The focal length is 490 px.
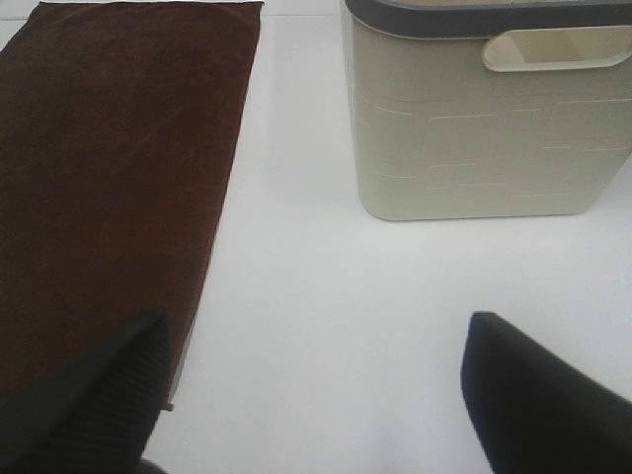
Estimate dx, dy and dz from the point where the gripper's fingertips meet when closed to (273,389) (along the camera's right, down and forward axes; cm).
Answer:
(-3.2, 9.2, 23.9)

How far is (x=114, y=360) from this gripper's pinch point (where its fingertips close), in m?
0.048

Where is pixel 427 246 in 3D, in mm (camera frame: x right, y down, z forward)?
(98, 23, 437)

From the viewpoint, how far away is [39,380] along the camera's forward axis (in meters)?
0.365

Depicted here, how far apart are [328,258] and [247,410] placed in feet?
0.464

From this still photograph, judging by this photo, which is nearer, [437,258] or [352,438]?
[352,438]

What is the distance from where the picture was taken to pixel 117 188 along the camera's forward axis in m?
0.483

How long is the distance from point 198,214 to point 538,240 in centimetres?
30.7

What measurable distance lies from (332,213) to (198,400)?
19.8 cm

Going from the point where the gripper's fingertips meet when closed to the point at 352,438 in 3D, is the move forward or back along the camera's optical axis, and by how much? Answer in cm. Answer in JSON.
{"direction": "forward", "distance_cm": 21.8}

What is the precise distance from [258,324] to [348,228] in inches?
4.77

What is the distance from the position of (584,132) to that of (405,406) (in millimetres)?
235

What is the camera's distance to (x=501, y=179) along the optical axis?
0.403 metres

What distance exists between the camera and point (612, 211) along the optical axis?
1.505 feet

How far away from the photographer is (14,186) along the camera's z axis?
48.6cm

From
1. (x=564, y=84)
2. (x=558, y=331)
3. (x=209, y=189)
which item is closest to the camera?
(x=564, y=84)

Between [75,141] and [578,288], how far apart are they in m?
0.501

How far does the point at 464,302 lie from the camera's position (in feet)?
1.318

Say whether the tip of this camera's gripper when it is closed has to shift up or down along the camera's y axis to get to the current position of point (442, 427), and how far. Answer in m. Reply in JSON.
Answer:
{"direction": "down", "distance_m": 0.111}

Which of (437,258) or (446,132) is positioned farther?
(437,258)

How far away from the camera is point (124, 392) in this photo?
0.312 ft

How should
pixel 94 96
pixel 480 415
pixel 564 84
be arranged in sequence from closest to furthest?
pixel 480 415
pixel 564 84
pixel 94 96

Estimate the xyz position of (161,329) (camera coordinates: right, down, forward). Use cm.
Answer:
(-3.6, 2.5, 11.4)

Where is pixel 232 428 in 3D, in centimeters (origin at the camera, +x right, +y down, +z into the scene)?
(-5.8, 14.4, 34.3)

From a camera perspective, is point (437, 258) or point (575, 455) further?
point (437, 258)

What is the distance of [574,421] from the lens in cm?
7.6

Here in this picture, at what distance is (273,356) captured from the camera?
375 mm
